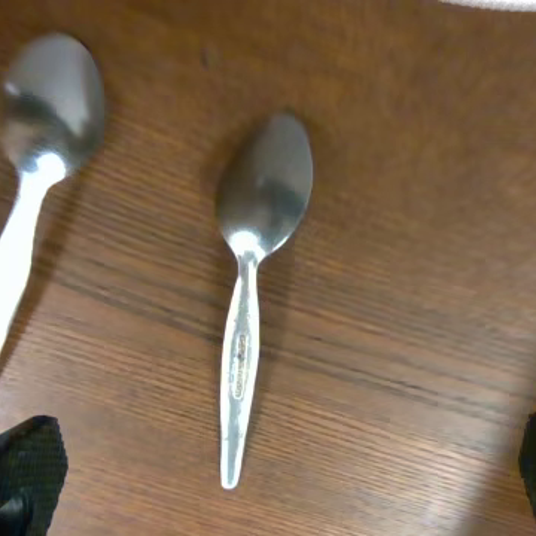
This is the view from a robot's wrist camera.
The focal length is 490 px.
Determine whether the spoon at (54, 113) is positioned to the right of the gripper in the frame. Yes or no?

no

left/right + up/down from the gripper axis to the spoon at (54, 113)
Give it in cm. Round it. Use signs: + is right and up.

-7, 5

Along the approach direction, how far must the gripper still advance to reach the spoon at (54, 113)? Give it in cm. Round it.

8

